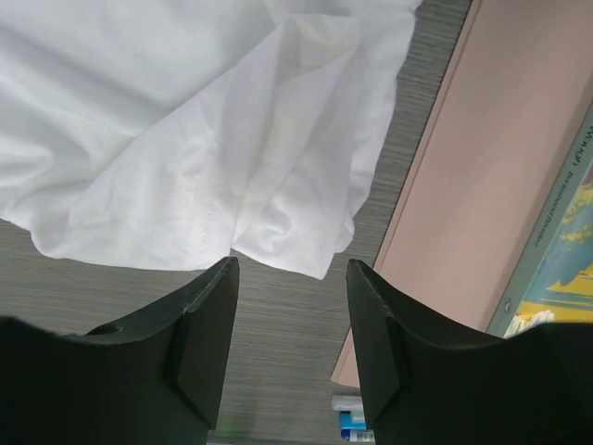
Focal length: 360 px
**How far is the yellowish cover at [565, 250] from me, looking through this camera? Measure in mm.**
189

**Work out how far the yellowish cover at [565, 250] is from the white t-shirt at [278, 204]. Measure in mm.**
152

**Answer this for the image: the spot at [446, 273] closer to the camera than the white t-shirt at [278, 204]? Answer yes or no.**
no

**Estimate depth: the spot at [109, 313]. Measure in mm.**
245

